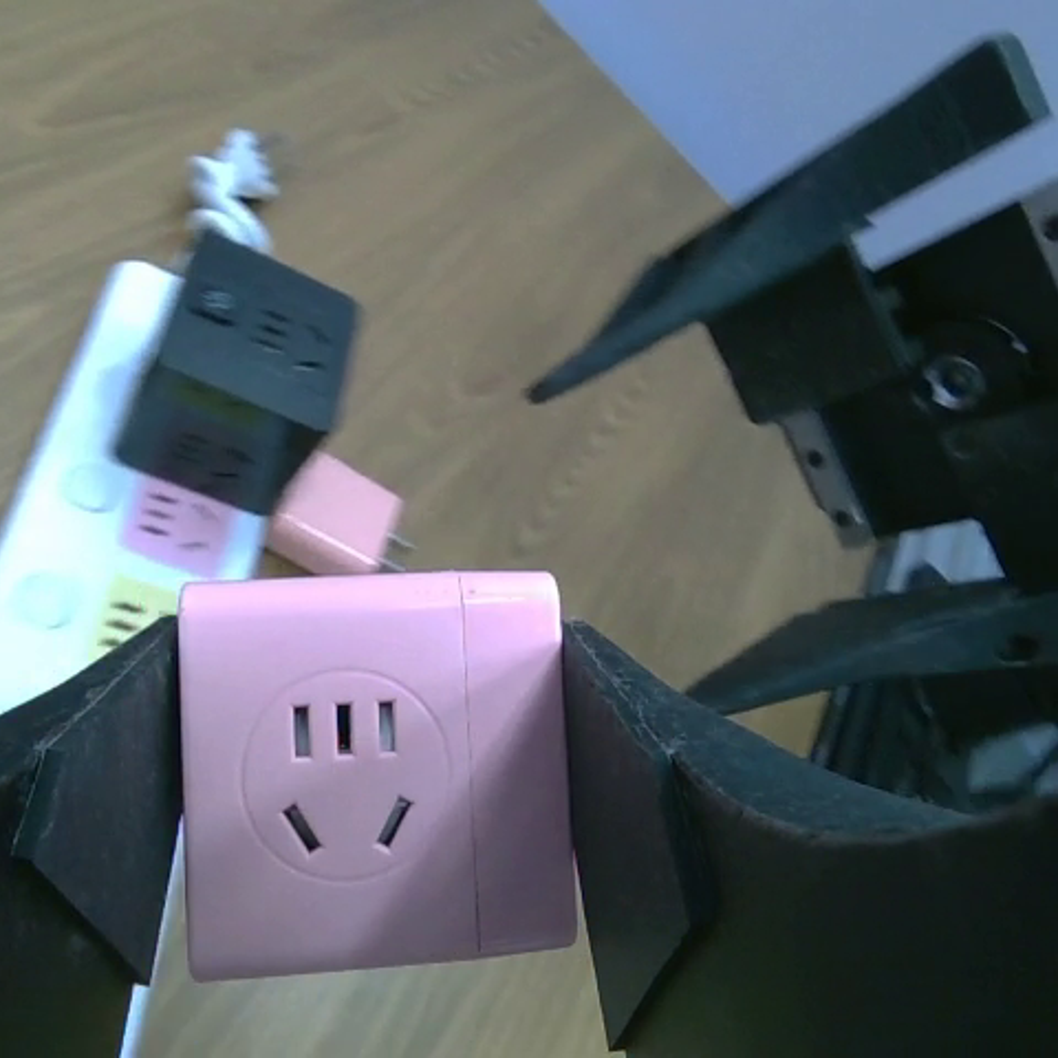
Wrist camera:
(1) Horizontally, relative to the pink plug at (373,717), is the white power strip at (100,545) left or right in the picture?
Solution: left
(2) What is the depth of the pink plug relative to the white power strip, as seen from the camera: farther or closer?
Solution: closer
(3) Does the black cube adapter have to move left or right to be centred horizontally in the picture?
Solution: right
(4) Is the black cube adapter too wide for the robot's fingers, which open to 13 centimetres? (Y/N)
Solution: N
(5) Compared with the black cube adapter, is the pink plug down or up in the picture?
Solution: down
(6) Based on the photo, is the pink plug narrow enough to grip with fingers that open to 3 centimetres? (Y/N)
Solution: N
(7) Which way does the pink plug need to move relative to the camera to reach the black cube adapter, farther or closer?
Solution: farther
